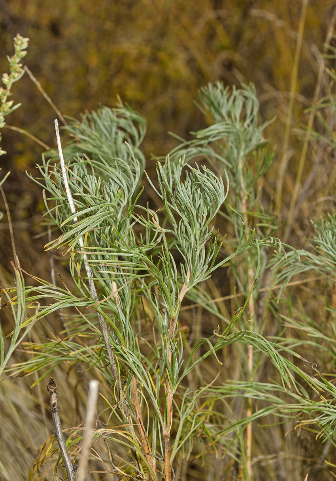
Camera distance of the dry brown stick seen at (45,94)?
47.7 centimeters
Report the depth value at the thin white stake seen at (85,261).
34.0 centimeters
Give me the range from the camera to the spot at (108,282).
38.1 centimeters
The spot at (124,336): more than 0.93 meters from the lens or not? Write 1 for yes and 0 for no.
0
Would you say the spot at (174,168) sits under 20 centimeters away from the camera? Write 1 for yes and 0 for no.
0
